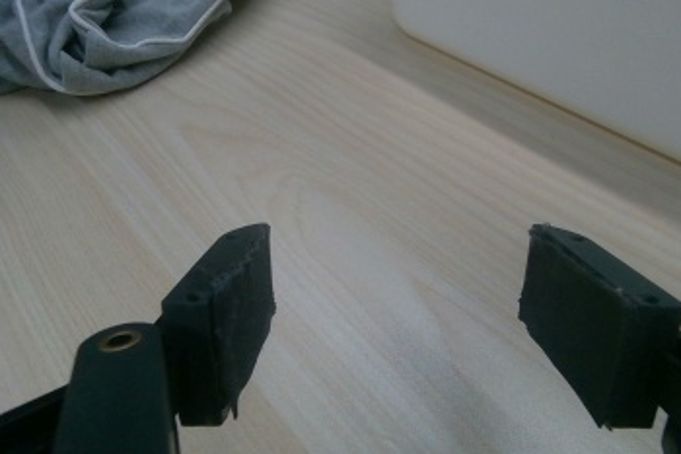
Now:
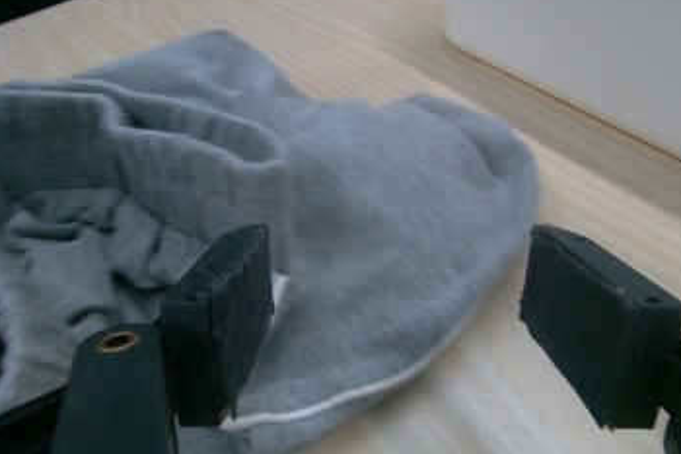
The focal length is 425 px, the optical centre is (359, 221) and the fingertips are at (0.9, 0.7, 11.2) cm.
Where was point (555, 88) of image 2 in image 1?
[522, 79]
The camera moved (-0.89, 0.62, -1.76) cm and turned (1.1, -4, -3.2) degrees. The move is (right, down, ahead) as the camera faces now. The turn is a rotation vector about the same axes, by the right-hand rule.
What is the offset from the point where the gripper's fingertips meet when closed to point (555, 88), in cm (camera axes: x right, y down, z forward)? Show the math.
In image 1: (522, 79)
Lens distortion: small
With the camera's turn undone = (522, 79) rotated by (-1.1, 4, 3.2) degrees = (564, 94)
Shift in x = 564 - 555 = 9 px, too small to triangulate
Depth by eye: about 23.7 cm
Right of the camera = (x - centre x) * depth / focal length = (555 - 359) * 23.7 / 425 = 10.9 cm
Down from the camera = (y - centre y) * depth / focal length = (88 - 221) * 23.7 / 425 = -7.4 cm
Offset = (right, down, depth) - fingertips = (10.9, -7.4, 23.7) - (0.9, 0.7, 11.2) = (10.0, -8.1, 12.5) cm
Between the fingers? no
